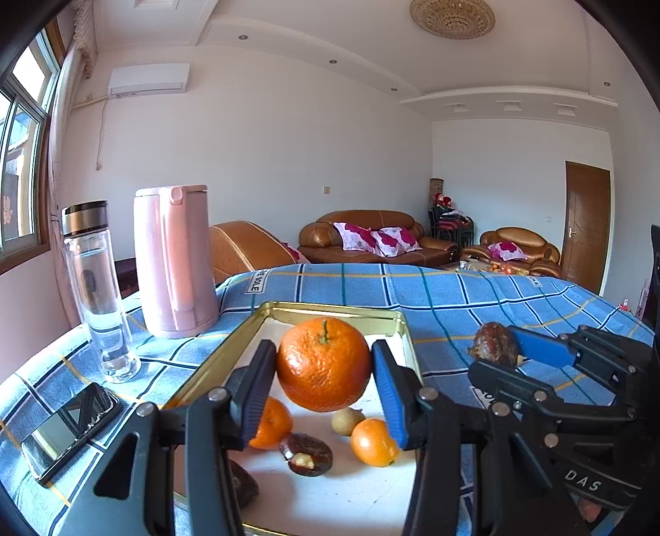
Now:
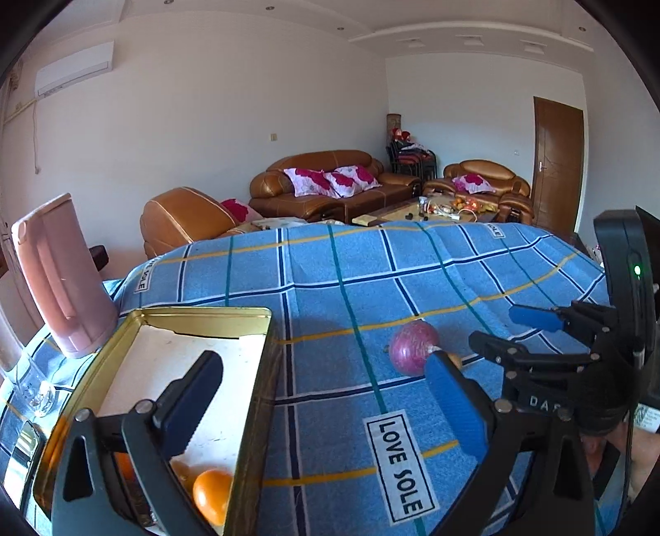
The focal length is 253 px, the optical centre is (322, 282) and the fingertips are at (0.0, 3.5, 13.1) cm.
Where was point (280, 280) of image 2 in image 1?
[387, 301]
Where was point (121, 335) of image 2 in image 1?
[253, 320]
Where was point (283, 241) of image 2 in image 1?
[386, 273]
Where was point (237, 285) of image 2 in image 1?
[351, 300]
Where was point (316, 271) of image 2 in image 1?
[413, 298]
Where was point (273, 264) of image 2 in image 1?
[379, 289]
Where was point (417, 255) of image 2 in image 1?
[482, 294]
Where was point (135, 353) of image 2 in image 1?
[261, 338]
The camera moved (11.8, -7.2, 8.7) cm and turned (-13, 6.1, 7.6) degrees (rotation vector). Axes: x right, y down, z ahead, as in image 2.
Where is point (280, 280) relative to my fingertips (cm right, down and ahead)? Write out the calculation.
In image 1: (387, 301)
Lens distortion: small
Without the rotation = (387, 301) rotated by (13, -6.1, -7.6) degrees = (358, 237)
Shift in x = 358 - 280 = 78 px
Pixels from centre = 358 - 322 = 36 px
Depth = (focal length × move right - pixels from centre × move ahead) / shift = (253 × 11.8 - 36 × 8.7) / 78 = (2985.4 - 313.2) / 78 = 2672.2 / 78 = 34.3 cm
Right of the camera = (x - centre x) × depth / focal length = (280 - 322) × 34.3 / 253 = -5.7 cm
Down from the camera = (y - centre y) × depth / focal length = (280 - 282) × 34.3 / 253 = -0.3 cm
Offset = (right, down, depth) - fingertips = (-5.7, -0.3, 34.3) - (0.0, 3.5, 13.1) = (-5.7, -3.8, 21.2) cm
Between the fingers? no
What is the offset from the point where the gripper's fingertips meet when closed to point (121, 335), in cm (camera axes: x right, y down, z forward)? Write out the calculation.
In image 1: (253, 320)
Lens distortion: too large to triangulate
Depth by eye ≈ 22.3 cm
Right of the camera ≈ -23.8 cm
Down from the camera ≈ 6.4 cm
Offset = (right, down, depth) - fingertips = (-23.8, 6.4, 22.3) - (0.0, 3.5, 13.1) = (-23.8, 2.9, 9.2) cm
Between the fingers? no
